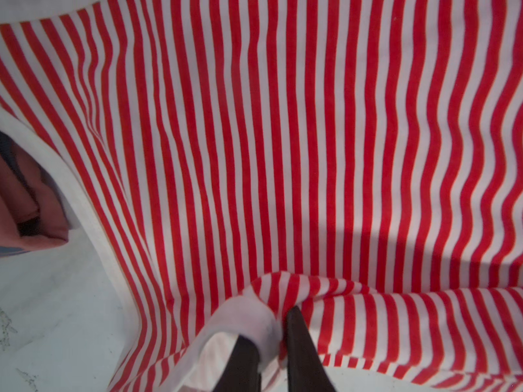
Find: distance between gripper tips and the striped cloth at pixel (367, 143). Use mm. Format: JSON Answer: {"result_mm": 94}
